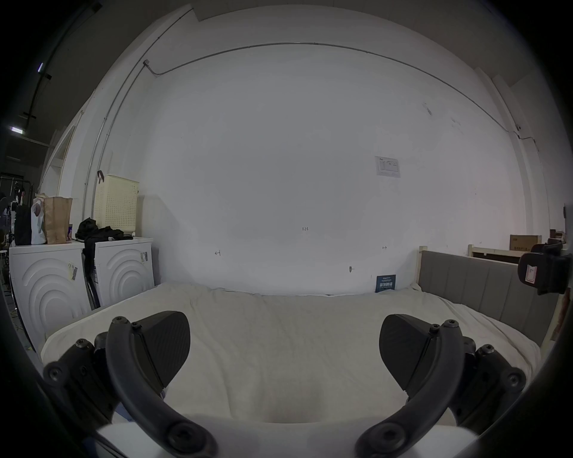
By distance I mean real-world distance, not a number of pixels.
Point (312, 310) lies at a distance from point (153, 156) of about 1.94 m.
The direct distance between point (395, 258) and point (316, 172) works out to 0.90 m.
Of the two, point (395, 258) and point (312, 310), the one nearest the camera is point (312, 310).
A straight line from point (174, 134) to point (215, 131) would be 0.48 m long.
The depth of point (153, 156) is 1.26 m.
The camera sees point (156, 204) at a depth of 1.25 m.
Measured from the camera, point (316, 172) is 1.18 m away.
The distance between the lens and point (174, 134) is 1.25 m.
